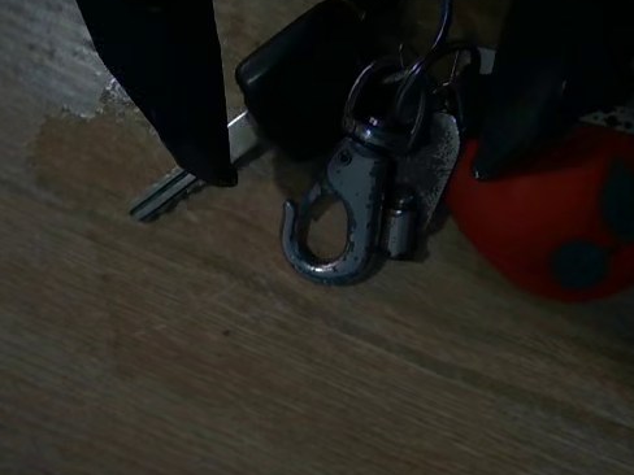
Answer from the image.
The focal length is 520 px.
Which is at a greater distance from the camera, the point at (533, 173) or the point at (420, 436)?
The point at (420, 436) is deeper.
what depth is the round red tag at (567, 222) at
It's 98 mm away.
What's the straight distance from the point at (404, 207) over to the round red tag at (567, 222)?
I'd say 36 mm.
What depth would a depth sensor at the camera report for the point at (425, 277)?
Around 130 mm.
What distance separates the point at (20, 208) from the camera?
It's about 139 mm away.
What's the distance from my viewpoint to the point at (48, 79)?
Somewhere near 135 mm.
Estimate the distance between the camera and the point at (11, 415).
The depth is 151 mm.
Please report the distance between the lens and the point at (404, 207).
120 mm.
